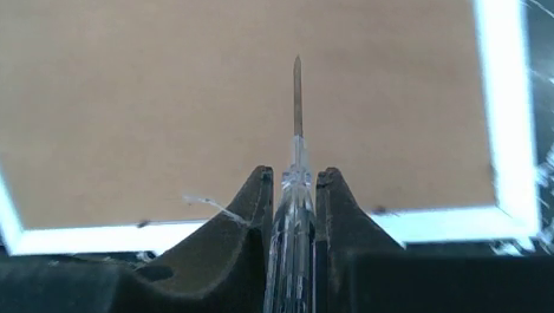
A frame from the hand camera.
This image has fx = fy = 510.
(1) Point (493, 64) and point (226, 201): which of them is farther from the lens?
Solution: point (226, 201)
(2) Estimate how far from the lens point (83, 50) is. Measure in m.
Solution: 0.294
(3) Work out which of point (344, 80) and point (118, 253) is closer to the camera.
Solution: point (344, 80)
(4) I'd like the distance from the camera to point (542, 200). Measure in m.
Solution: 0.263
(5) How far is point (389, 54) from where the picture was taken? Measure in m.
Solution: 0.238
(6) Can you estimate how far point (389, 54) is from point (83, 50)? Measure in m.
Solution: 0.172
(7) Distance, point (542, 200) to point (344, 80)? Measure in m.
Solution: 0.125
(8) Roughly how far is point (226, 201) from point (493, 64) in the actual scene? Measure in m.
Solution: 0.166
